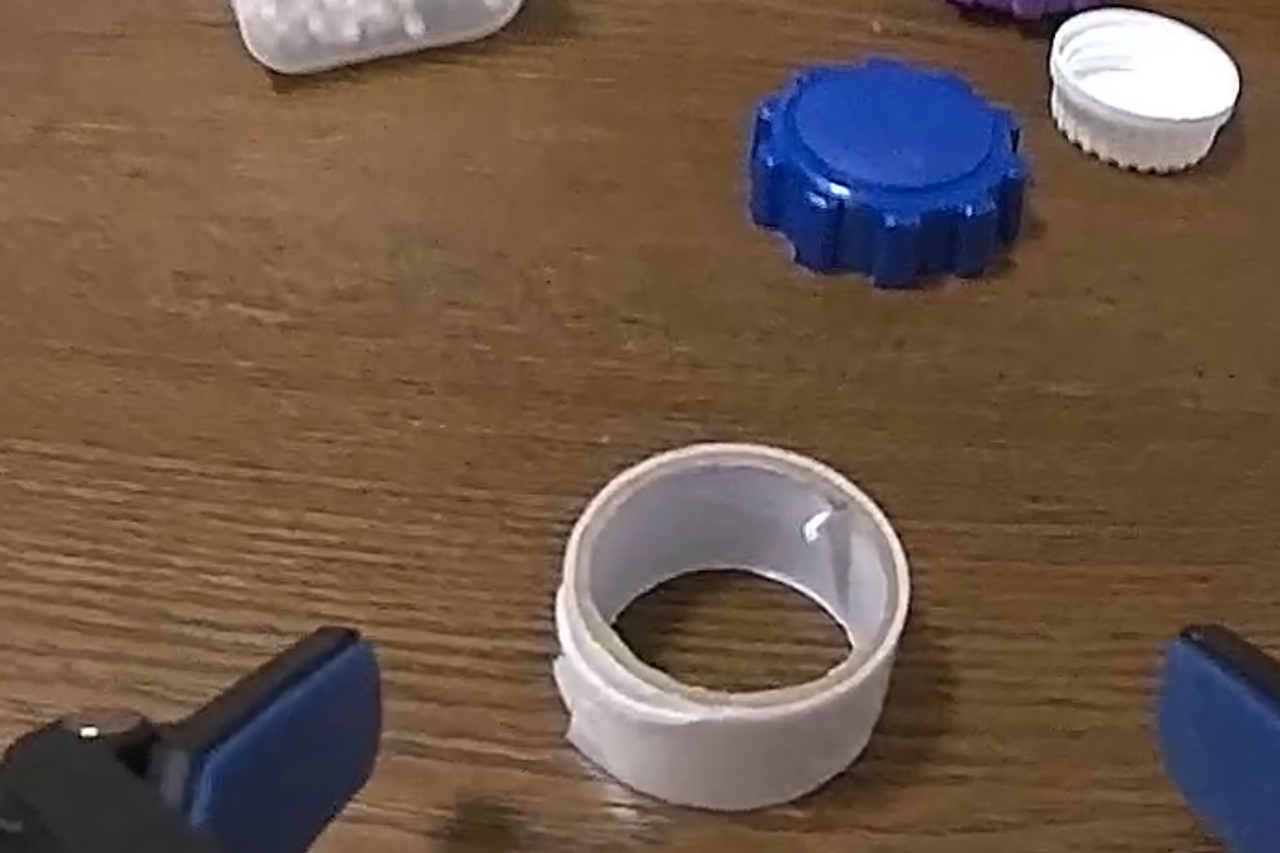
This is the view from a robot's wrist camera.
<question>Is the width of the blue cap at [887, 168] greater than 0.03 m? True or false?</question>
<answer>True.</answer>
<question>To drag the blue cap at [887, 168] across to the white tape roll, does it go up or down in the image?</question>
<answer>Down.</answer>
